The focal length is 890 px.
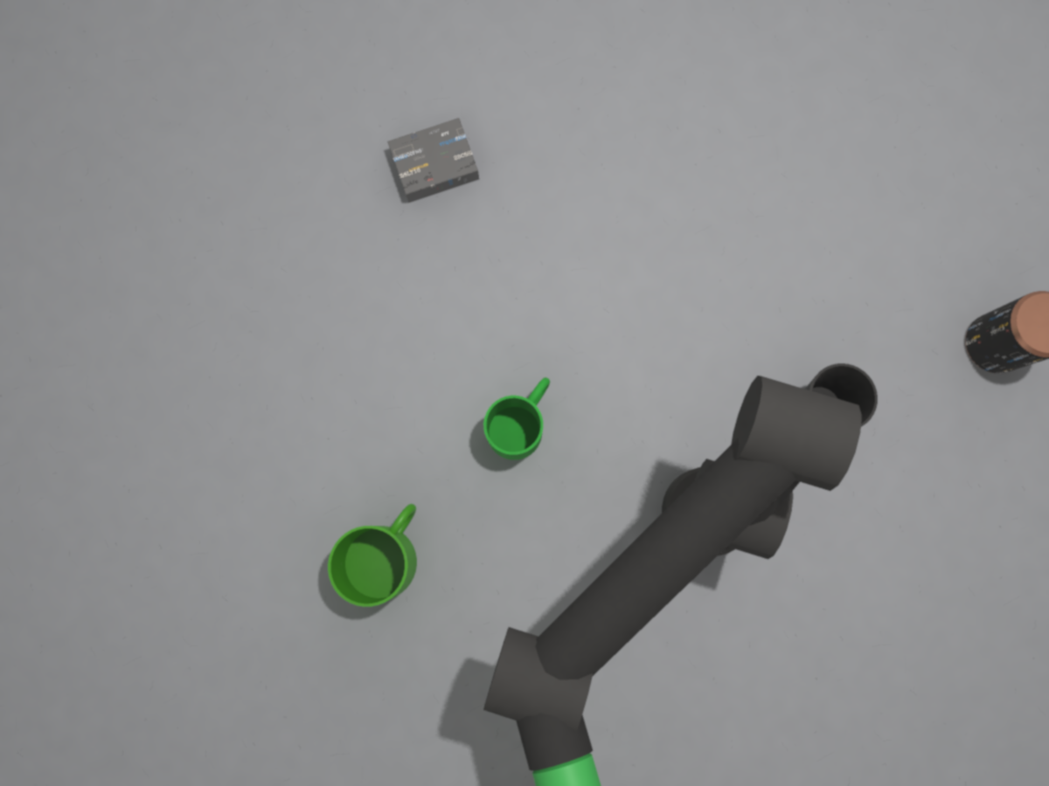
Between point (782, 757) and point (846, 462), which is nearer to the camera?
point (846, 462)

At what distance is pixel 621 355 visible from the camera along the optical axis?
1.068m

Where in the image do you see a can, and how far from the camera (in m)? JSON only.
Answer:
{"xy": [1011, 334], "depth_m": 0.965}

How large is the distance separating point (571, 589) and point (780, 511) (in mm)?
288

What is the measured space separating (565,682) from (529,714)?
4.3 centimetres

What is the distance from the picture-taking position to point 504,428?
1051 mm

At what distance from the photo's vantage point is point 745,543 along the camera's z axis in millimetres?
853

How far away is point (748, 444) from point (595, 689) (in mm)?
422

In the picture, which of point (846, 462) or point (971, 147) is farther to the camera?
point (971, 147)

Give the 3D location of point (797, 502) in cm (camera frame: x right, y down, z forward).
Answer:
(32.0, 12.9, 104.0)

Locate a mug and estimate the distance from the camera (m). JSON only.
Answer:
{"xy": [516, 424], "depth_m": 1.051}

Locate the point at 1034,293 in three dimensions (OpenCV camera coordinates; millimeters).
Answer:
(555, -108, 966)

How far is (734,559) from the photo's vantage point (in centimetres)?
103.1

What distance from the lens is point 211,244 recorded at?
1090 mm

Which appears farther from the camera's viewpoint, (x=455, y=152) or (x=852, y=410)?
(x=455, y=152)

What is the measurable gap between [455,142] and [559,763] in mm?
707

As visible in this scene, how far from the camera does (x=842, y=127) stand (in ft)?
3.643

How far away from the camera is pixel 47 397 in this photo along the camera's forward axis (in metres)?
1.062

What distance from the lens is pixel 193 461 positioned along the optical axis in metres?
1.050
